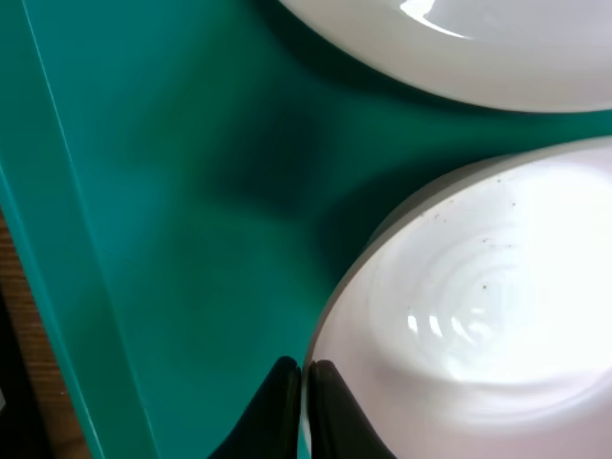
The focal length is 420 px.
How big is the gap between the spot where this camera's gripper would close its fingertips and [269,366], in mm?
57

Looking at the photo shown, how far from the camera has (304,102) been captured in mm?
117

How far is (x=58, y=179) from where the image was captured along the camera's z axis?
12.6 cm

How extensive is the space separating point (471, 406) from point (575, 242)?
2.43 inches

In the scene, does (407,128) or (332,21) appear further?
(407,128)

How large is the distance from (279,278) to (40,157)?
0.265 feet

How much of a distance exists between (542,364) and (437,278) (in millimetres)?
47

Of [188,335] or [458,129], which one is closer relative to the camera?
[458,129]

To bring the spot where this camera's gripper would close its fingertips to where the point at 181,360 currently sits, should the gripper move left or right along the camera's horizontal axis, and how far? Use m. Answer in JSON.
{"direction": "left", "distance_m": 0.044}

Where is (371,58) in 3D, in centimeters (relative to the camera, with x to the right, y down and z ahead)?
(1.5, -3.9, 9.3)

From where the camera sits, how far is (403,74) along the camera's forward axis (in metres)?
0.09

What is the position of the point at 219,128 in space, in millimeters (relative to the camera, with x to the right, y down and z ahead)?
(-25, -29, 121)

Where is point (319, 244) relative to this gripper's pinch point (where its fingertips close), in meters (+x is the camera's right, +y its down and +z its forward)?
(0.005, -0.029, 0.036)

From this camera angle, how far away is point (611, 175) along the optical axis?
0.11 meters

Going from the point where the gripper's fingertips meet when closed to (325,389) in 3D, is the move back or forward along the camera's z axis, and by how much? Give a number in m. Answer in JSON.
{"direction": "back", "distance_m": 0.019}

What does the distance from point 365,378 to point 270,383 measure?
56 mm

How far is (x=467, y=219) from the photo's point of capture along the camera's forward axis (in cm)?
11.8

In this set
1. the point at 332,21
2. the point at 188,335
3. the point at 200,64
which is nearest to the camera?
the point at 332,21

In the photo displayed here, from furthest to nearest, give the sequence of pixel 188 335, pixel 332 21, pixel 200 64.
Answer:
pixel 188 335 > pixel 200 64 > pixel 332 21

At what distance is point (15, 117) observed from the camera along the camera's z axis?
0.379ft

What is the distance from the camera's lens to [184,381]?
0.15 meters

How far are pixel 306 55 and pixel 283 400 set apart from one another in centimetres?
8.7

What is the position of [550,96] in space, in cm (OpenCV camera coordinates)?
(5.7, -3.1, 9.6)

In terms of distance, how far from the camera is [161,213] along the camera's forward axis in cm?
13.1

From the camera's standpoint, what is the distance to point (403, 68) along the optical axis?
9.5 cm

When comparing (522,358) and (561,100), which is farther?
(522,358)

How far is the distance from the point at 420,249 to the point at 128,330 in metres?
0.10
